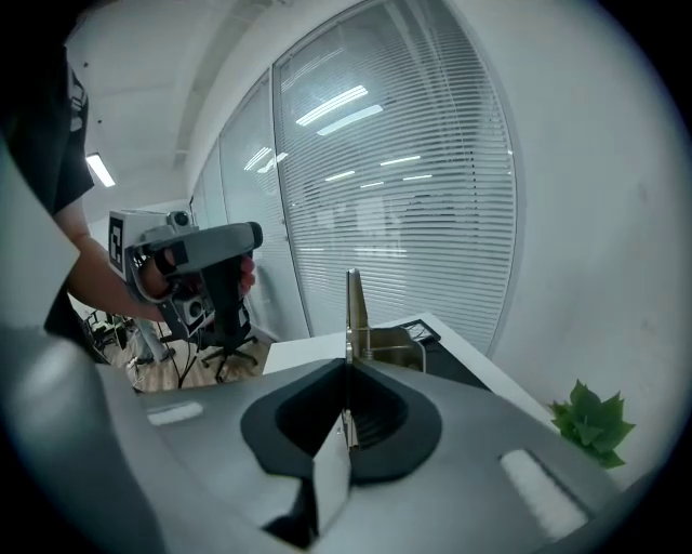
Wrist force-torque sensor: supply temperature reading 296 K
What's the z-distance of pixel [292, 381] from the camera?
6.9 centimeters
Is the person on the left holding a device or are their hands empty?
The person is holding a grey and black hand-held device.
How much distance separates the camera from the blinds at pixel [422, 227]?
60.5 centimeters
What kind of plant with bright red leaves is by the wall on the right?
The plant's leaves are green, not red, and its kind isn't clear from the photo.
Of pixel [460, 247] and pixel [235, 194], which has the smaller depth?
pixel [460, 247]
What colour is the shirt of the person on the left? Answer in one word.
Black
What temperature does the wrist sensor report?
296 K
